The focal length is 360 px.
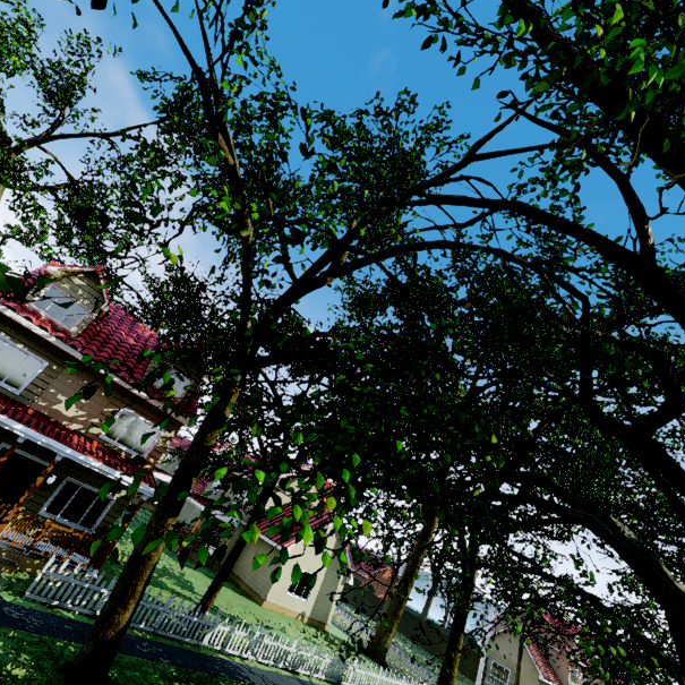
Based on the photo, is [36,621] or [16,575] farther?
[16,575]

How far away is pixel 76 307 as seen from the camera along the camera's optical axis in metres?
14.0

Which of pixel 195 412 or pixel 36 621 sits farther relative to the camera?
pixel 195 412

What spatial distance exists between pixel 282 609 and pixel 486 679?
28.0 m

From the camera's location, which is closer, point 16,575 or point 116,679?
point 116,679

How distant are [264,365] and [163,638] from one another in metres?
9.44

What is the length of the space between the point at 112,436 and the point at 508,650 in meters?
47.3

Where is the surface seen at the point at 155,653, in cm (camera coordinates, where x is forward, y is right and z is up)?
(1047, -545, -907)

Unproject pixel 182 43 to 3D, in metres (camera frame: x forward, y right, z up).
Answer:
(4.54, -2.02, 3.78)

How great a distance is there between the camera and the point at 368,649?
23928 millimetres

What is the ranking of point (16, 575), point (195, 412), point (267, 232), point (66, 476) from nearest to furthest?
1. point (267, 232)
2. point (16, 575)
3. point (66, 476)
4. point (195, 412)

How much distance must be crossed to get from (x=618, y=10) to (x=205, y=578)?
88.5 ft

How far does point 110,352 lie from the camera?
14.8 m

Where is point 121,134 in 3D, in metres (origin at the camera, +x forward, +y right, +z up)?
(30.00, -18.53, 17.46)

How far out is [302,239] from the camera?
4821 mm

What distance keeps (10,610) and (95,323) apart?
1031 cm

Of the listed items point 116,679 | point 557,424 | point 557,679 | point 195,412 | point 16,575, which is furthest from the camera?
point 557,679

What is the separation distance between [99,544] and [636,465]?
88.4 feet

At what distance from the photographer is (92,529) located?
13.6m

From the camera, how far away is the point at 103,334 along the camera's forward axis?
50.4ft

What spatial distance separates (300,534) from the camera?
11.4 ft

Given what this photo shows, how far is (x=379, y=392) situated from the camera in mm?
5180

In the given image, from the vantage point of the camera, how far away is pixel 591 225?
822cm
